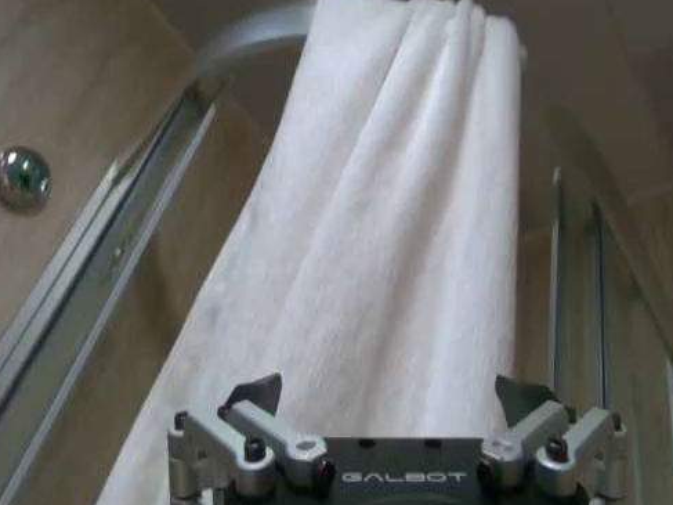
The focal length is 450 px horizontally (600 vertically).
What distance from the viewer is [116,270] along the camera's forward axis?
592mm

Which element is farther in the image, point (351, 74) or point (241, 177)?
point (241, 177)

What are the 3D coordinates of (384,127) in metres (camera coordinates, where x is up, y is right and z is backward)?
(0.085, 0.046, -0.405)

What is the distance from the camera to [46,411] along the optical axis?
0.494 m

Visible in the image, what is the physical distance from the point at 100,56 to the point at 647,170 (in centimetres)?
124.7

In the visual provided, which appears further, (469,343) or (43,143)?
(43,143)

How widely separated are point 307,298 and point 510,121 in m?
0.262

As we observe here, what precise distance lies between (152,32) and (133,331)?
1.772ft

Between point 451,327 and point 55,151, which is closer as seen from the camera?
point 451,327

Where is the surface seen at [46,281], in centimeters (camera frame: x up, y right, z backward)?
(-4.0, -53.7, -87.3)

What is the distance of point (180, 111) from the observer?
71.9cm

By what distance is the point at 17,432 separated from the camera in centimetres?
48.4

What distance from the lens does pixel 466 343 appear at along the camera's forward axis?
324 mm

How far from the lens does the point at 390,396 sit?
31.3cm

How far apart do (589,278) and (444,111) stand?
0.912 feet

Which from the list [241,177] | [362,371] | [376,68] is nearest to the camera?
[362,371]

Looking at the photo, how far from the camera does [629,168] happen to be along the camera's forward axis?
3.175 ft

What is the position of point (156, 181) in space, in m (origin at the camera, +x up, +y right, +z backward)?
(0.076, -0.254, -0.661)

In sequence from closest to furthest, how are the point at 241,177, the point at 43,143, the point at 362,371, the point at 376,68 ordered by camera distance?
1. the point at 362,371
2. the point at 376,68
3. the point at 43,143
4. the point at 241,177

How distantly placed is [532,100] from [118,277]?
1.801 feet

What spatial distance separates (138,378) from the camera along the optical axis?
3.146 feet

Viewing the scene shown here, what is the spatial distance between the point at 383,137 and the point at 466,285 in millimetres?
125

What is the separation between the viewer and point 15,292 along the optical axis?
0.858 m
